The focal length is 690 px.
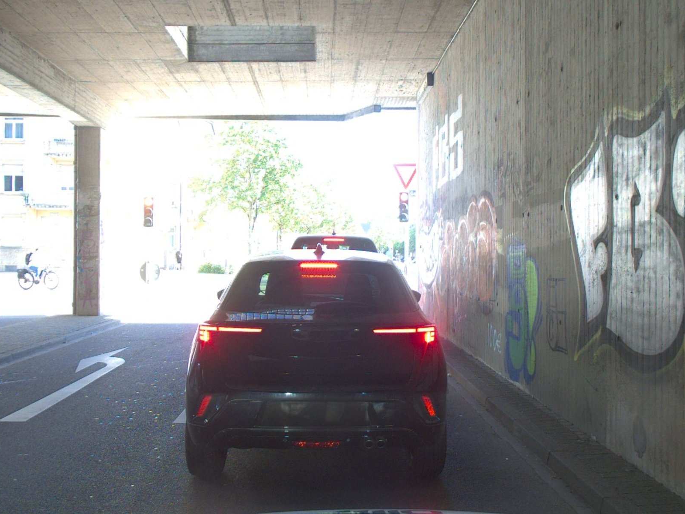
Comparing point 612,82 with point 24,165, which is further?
point 24,165

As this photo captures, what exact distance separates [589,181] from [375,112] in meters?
11.2

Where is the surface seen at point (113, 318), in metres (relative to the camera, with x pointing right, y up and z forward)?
(-4.97, -1.26, 15.05)

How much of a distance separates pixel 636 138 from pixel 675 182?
676 mm

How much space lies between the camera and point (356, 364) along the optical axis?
13.9ft

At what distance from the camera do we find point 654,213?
464cm

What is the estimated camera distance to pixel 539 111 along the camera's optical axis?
7069 millimetres

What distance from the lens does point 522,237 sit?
7656 millimetres

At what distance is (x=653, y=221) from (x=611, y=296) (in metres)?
0.85

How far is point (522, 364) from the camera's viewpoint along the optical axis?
25.1ft

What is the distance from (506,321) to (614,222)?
10.5ft

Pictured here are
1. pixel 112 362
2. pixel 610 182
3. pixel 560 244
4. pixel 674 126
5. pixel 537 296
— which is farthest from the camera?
pixel 112 362

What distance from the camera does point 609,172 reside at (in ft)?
17.7

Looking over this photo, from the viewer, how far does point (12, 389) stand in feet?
25.5

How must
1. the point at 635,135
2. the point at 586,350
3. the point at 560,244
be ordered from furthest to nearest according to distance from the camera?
the point at 560,244 > the point at 586,350 > the point at 635,135

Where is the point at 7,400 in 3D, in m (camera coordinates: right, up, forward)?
(-3.46, -1.41, 7.17)

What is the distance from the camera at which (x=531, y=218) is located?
7.28m

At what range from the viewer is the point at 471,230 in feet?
34.1

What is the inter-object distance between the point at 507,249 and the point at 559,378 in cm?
219

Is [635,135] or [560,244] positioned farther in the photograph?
[560,244]

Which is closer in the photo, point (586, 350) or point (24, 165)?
point (586, 350)

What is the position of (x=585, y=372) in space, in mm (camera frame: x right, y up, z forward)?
(2060, -930, 5833)

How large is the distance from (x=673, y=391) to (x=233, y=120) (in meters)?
14.6
